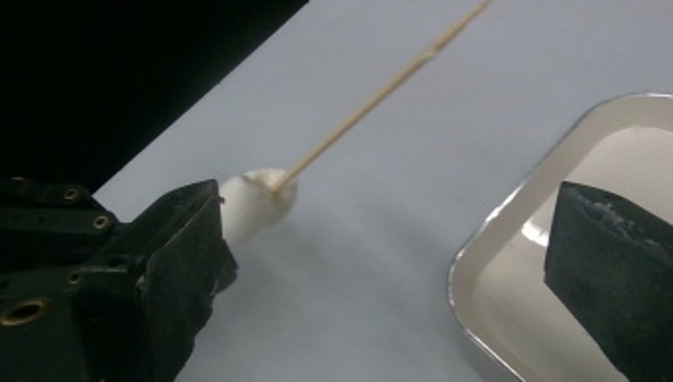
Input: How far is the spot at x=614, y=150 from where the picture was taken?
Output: 21.6 cm, roughly.
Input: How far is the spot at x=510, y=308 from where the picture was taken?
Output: 19.6 cm, roughly.
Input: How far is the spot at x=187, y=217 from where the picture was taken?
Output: 7.8 cm, roughly.
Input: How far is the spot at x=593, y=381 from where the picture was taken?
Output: 16.8 cm, roughly.
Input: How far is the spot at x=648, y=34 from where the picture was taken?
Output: 24.8 cm, roughly.
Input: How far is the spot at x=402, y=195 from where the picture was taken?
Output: 26.0 cm, roughly.
